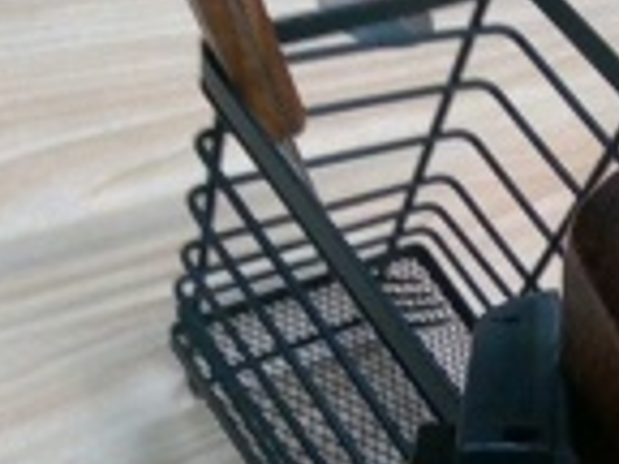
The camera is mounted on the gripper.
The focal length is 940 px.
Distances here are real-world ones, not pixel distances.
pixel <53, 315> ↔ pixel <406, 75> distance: 17.3 cm
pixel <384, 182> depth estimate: 34.9 cm
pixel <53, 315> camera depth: 28.3 cm
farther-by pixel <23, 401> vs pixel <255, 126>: 9.6 cm
